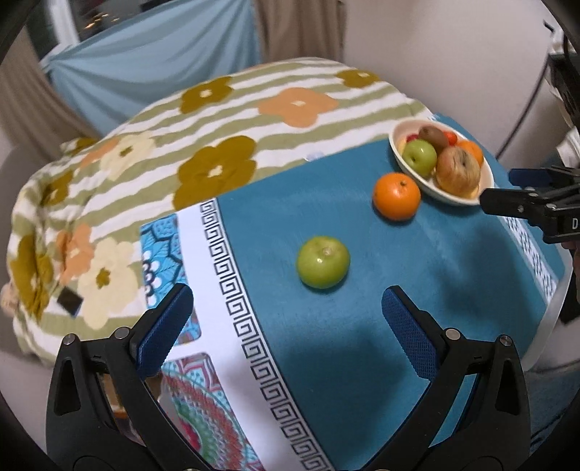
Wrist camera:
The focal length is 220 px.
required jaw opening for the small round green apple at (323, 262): 0.049 m
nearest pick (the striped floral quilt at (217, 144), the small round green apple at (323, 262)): the small round green apple
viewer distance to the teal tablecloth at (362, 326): 0.200 m
